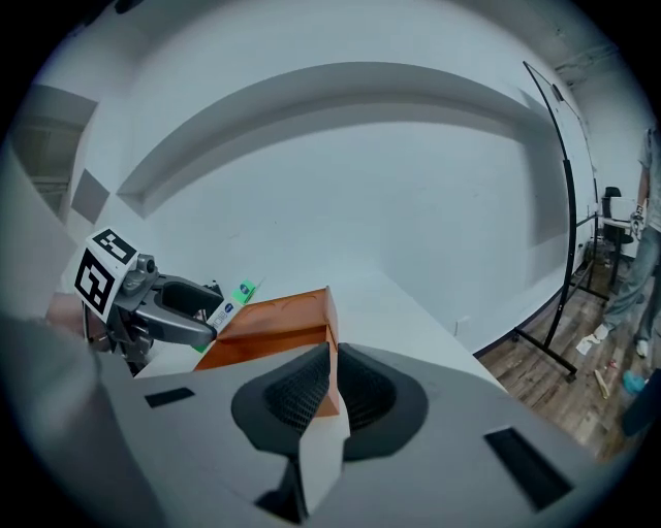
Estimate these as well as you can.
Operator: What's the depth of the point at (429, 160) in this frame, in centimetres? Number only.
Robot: 52.8
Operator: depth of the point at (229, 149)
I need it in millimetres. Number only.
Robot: 498
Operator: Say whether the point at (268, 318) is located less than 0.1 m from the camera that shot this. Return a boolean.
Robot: False
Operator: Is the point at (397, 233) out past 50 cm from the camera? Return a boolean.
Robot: True
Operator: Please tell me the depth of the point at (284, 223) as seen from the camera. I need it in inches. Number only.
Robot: 22.7
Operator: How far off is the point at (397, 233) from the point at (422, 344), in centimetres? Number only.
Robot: 46.3
